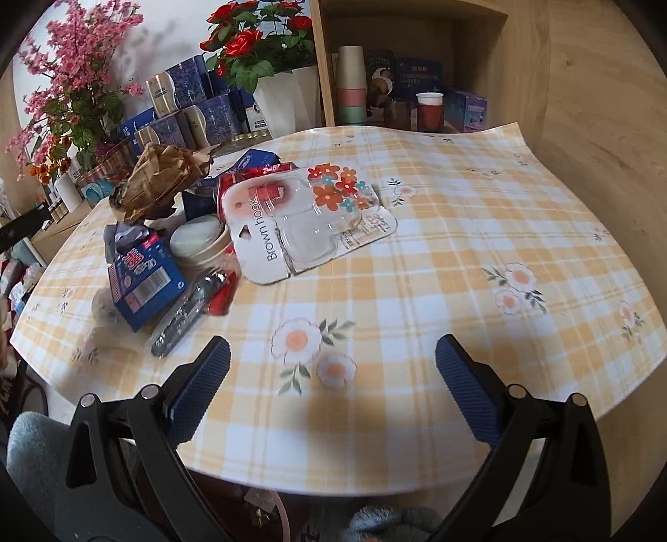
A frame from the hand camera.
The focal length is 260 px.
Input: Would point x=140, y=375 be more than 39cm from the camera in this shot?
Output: No.
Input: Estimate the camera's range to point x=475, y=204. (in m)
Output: The depth is 0.286m.
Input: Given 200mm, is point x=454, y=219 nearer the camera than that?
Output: No.
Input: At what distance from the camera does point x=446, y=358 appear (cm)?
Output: Depth: 9.8cm.
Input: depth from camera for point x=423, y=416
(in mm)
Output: 136mm, roughly.
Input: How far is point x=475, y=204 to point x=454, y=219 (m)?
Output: Roughly 0.054m in a straight line.
